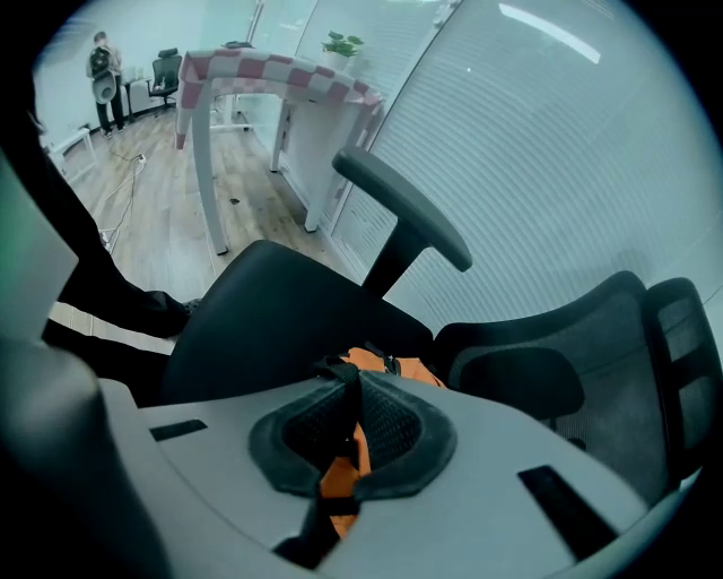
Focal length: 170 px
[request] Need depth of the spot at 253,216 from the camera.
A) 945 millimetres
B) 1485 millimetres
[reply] A) 945 millimetres
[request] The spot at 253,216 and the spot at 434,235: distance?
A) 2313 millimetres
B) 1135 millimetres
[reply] B) 1135 millimetres
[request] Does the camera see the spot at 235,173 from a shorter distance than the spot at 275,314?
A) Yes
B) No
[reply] B) No
